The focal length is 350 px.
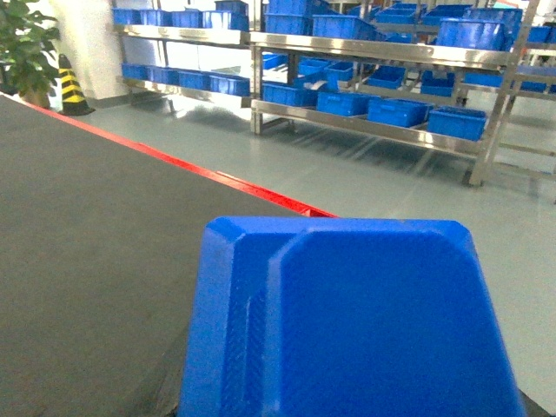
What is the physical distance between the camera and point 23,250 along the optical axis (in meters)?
0.464

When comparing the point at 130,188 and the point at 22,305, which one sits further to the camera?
the point at 130,188

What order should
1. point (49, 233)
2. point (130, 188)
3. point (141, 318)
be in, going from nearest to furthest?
point (141, 318) → point (49, 233) → point (130, 188)

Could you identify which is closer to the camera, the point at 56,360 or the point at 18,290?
the point at 56,360

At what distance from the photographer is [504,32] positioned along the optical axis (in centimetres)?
214.9

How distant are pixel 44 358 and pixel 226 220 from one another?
344mm

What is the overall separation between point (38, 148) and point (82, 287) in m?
0.562

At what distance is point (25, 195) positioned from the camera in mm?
599

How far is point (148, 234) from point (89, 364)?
220 millimetres

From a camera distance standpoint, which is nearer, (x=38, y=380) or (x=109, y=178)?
(x=38, y=380)

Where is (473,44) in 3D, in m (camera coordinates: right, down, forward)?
(1.159, -1.072, 2.148)

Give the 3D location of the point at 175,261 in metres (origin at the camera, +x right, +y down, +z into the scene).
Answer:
(-0.143, 0.056, 0.457)

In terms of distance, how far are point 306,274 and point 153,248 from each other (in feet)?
1.495

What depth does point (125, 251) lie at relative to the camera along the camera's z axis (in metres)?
0.471

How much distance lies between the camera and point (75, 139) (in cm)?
85.5

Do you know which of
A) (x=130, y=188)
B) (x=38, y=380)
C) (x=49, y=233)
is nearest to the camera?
(x=38, y=380)

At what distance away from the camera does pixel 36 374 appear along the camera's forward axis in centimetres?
30.6

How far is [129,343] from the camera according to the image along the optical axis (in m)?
0.341

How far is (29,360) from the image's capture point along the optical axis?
31.8cm

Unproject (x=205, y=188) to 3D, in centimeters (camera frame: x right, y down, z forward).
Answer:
(-14.6, -5.5, 64.6)

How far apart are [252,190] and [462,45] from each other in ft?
7.160

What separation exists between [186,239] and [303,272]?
1.517 ft

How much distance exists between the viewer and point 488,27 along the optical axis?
2.070 metres
